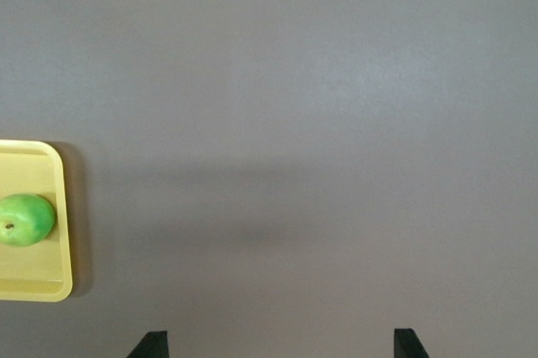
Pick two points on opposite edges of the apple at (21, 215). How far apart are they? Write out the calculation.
True span ≈ 7.9 cm
Endpoints: (21, 194), (21, 246)
Span in the image = 246 - 194 = 52 px
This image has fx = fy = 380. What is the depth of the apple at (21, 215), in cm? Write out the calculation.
Depth = focal length · true span / span in the image = 380 · 7.9 / 52 = 57.7 cm
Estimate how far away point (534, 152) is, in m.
0.590
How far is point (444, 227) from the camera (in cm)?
61.8
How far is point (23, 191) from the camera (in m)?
0.614
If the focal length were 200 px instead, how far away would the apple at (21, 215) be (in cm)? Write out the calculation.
Depth = focal length · true span / span in the image = 200 · 7.9 / 52 = 30.4 cm
